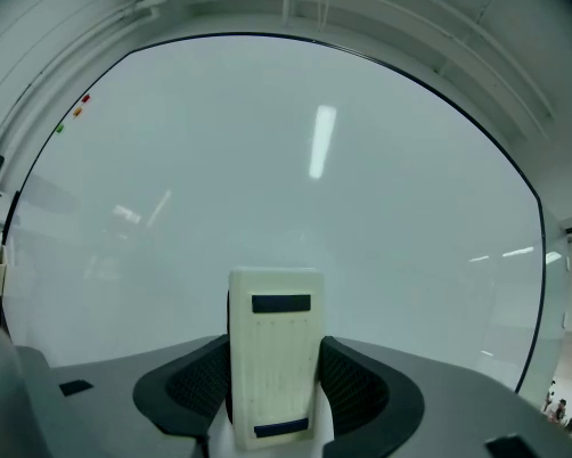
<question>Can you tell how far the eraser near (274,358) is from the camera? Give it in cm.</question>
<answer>about 7.5 centimeters</answer>
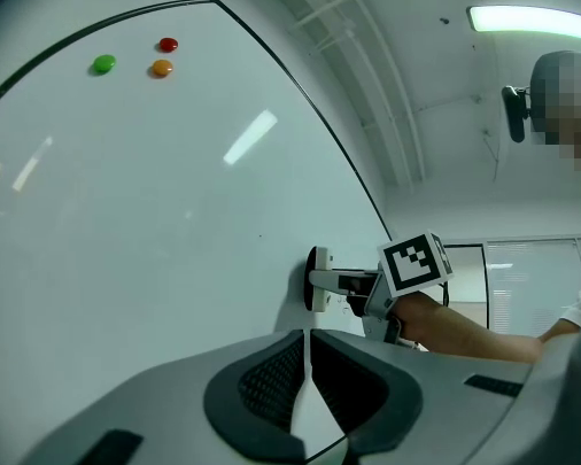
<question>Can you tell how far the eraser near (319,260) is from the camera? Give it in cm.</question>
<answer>about 28.3 centimeters</answer>
